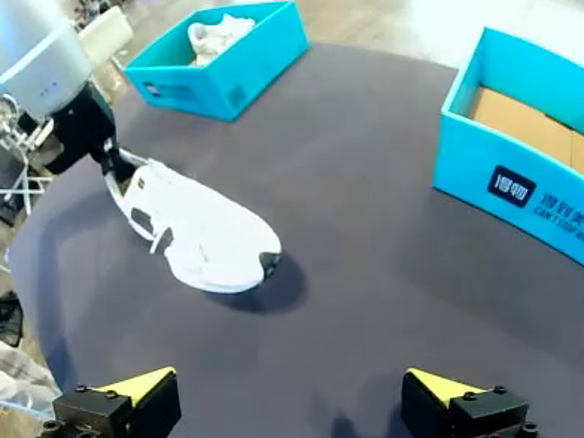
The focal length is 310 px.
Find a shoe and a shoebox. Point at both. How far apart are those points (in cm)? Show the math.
Shoe: pixel (219, 248), depth: about 31.8 cm
Shoebox: pixel (547, 148), depth: about 37.5 cm
Gap in the image plane: about 53.7 cm
Depth gap = 37.5 - 31.8 = 5.7 cm
Straight-line distance = sqrt(gap in the image plane^2 + depth gap^2) = sqrt(53.7^2 + 5.7^2) = 54.0 cm
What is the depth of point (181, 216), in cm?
32.5
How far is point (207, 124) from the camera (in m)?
0.61
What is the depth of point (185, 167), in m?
0.57
